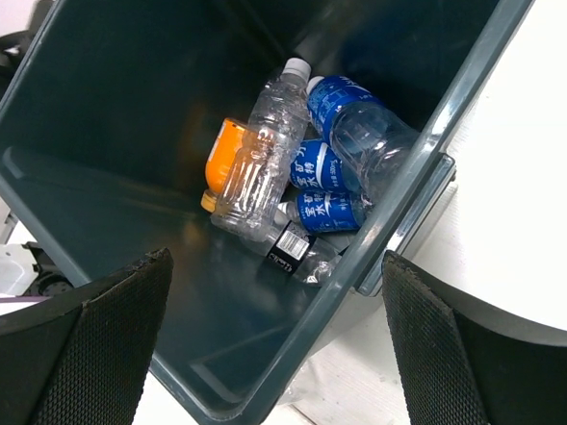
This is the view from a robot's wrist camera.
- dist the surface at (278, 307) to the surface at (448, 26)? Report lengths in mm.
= 256
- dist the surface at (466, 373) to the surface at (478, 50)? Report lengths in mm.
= 139
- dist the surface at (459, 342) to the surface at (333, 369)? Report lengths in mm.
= 453
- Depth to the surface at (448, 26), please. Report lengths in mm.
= 228
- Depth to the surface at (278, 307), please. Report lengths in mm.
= 346
